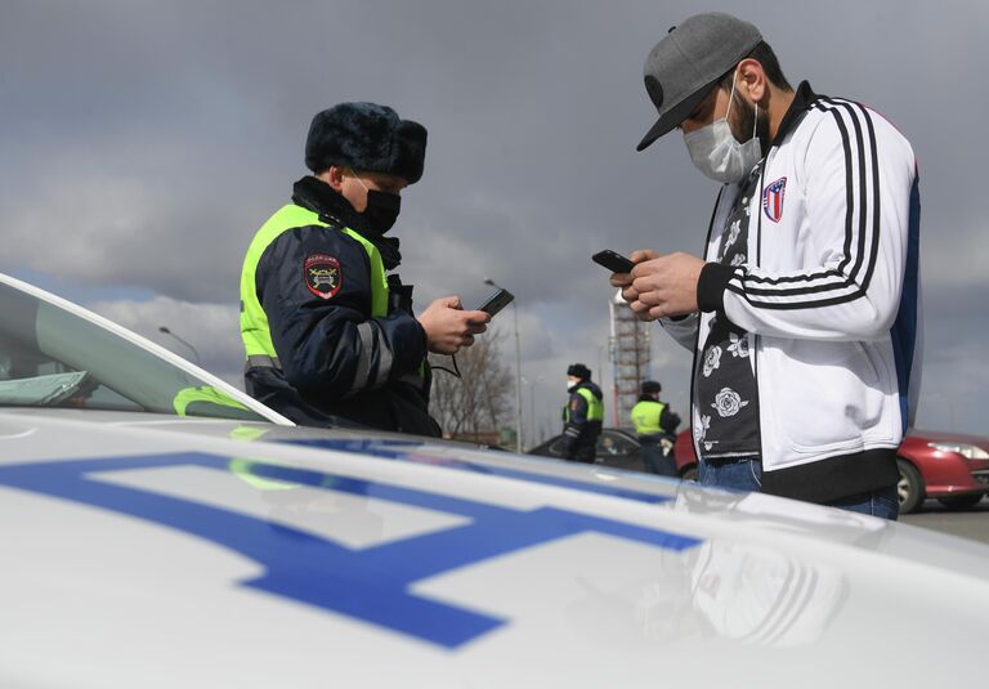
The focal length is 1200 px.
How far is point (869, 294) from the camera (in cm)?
199.4
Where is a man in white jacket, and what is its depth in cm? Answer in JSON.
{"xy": [786, 272], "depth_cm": 210.7}
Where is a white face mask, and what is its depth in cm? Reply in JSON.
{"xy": [724, 148], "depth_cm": 233.6}
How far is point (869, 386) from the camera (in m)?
2.07
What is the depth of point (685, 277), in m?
2.18
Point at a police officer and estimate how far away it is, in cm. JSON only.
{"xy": [347, 286], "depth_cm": 231.4}
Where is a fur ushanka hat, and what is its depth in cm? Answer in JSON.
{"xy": [366, 141], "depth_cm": 258.9}
